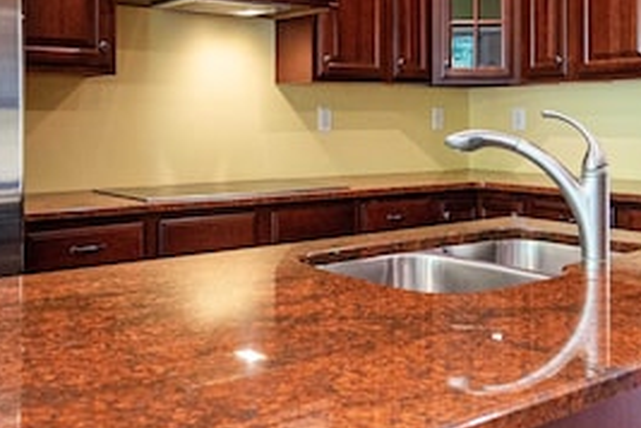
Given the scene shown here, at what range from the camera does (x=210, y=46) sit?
12.0ft

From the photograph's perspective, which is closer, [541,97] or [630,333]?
[630,333]

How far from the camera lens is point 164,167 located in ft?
11.8

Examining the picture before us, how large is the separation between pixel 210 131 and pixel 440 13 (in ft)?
4.06

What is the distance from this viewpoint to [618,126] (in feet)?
12.8

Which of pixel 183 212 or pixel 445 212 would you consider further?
pixel 445 212

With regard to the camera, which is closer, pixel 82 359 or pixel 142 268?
pixel 82 359

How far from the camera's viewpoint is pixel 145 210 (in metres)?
2.85

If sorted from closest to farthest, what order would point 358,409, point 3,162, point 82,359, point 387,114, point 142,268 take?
point 358,409 < point 82,359 < point 142,268 < point 3,162 < point 387,114

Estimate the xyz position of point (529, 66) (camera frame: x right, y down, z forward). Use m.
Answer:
(0.99, -0.70, 3.88)

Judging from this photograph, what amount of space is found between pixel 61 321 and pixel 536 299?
0.71m

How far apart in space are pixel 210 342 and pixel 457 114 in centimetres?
370

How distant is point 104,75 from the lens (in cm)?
322

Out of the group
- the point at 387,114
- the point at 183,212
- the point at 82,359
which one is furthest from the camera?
the point at 387,114

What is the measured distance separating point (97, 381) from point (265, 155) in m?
2.99

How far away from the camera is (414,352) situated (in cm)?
104

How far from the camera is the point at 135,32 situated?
3441 millimetres

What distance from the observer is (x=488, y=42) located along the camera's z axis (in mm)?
3952

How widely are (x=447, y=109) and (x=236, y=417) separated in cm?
389

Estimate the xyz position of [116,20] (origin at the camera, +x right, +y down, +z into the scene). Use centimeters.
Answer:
(-81, -77, 326)

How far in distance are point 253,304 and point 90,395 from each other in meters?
0.43

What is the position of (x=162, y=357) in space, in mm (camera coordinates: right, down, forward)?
(-192, 170, 1043)

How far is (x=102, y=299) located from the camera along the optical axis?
135 cm
